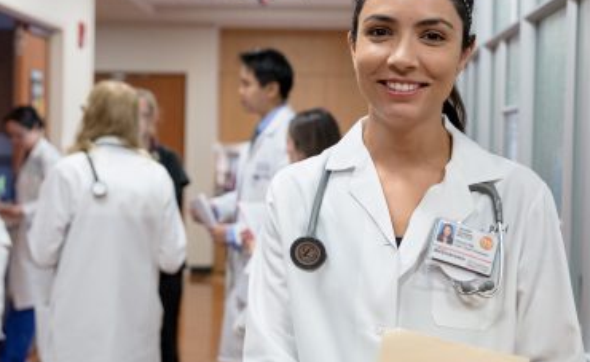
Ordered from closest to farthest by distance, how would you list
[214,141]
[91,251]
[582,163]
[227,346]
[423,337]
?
[423,337]
[582,163]
[91,251]
[227,346]
[214,141]

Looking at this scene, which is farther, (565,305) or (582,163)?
(582,163)

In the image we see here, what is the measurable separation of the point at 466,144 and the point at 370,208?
19 centimetres

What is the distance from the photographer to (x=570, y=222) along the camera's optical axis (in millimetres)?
2747

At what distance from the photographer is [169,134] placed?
1172 cm

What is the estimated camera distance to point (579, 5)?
2723 millimetres

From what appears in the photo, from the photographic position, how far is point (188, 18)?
11.1m

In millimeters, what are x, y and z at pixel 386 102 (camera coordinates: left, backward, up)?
(-132, -1443, 113)

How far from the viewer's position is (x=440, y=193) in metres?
1.49

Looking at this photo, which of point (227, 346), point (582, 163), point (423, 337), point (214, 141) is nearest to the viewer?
point (423, 337)

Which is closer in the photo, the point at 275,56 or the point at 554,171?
the point at 554,171

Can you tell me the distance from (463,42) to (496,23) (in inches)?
118

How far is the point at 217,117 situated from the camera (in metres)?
11.7

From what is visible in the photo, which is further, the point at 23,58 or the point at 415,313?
the point at 23,58

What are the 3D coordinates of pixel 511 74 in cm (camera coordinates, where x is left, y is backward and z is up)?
(-87, -404, 43)

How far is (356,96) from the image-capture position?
1187 centimetres

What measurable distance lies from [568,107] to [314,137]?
0.95 meters

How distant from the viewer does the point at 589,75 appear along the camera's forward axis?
250 cm

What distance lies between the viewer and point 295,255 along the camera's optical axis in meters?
1.45

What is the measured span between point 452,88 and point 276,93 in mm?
2656

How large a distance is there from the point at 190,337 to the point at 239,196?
11.6 feet

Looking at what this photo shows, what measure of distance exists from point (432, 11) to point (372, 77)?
12cm

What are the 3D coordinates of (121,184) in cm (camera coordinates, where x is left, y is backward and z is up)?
(55, -314, -1)
